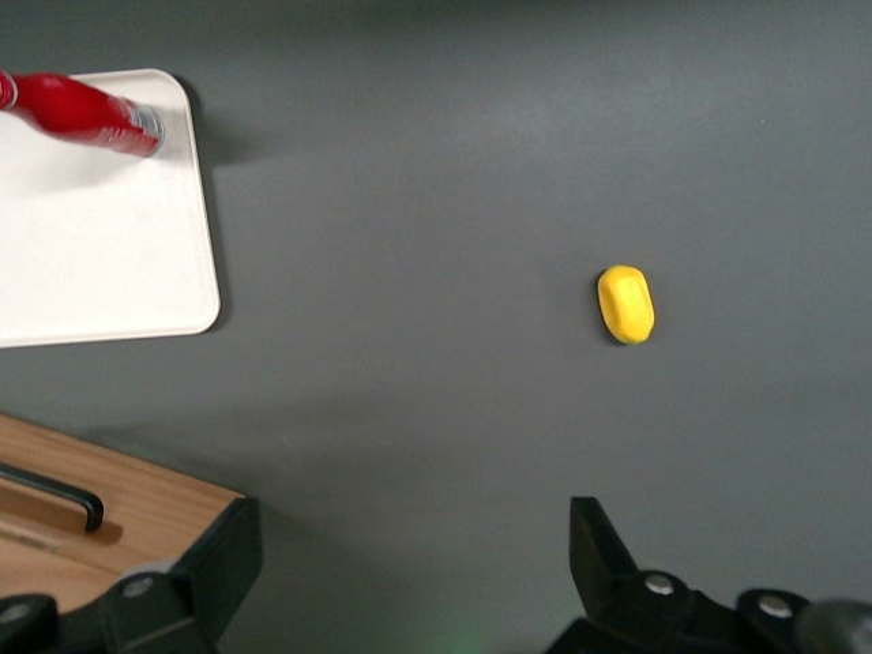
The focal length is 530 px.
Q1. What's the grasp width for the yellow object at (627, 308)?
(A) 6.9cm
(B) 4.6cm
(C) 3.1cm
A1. B

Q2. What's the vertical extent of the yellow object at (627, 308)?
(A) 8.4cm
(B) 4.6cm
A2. B

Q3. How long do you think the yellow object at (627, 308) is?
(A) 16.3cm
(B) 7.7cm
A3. B

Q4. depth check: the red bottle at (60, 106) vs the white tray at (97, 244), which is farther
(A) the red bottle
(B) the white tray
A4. B

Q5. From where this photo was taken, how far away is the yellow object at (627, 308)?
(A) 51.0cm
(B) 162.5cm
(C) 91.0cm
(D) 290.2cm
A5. A

